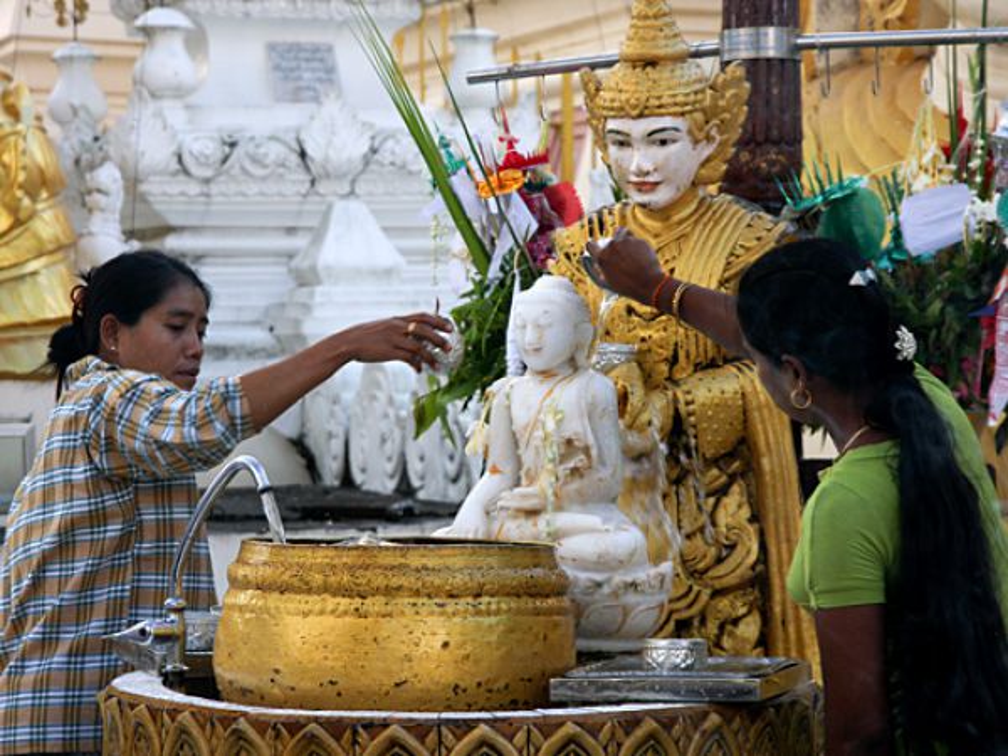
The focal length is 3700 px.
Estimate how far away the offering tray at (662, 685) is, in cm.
490.6
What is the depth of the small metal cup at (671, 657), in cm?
506.7
